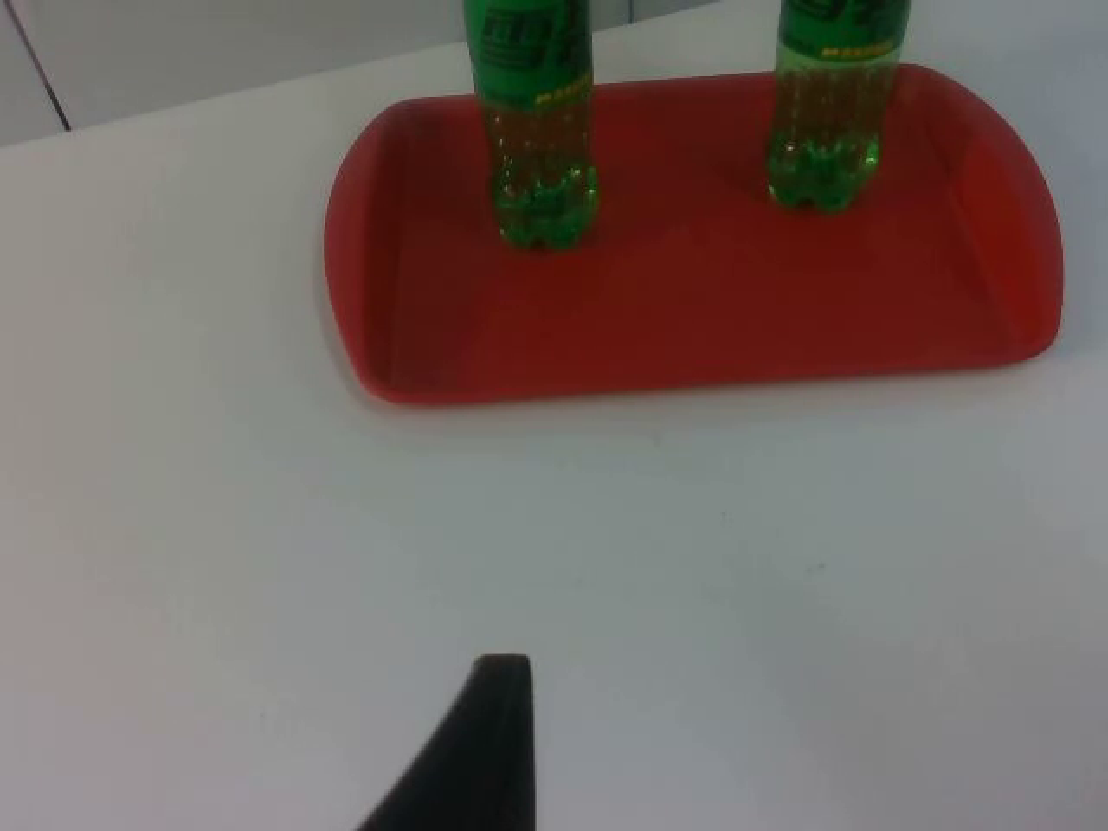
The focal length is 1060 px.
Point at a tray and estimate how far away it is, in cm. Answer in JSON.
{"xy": [698, 284], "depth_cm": 56.5}
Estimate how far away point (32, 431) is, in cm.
52.5
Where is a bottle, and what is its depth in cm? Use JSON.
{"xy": [528, 44], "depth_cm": 49.1}
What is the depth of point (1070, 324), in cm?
54.0
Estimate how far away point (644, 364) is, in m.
0.53
